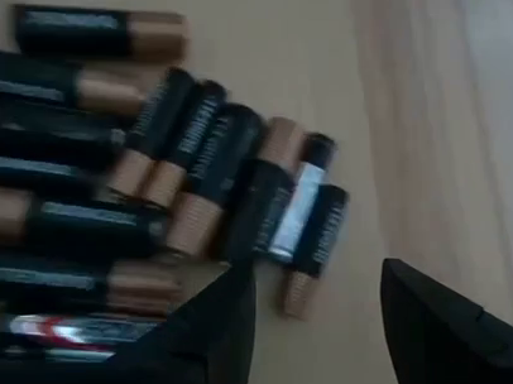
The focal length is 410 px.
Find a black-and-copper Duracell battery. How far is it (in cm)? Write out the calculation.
Position in the image: (58, 30)
Edges: (14, 29), (187, 38)
Size in the image = √((187 − 14)² + (38 − 29)²) = 173 px
True size ≈ 4.8 cm
Depth = focal length × true size / size in the image = 410 × 4.8 / 173 = 11.4 cm
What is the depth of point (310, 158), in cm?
13.2
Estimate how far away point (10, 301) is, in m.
0.10
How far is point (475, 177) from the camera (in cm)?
15.6
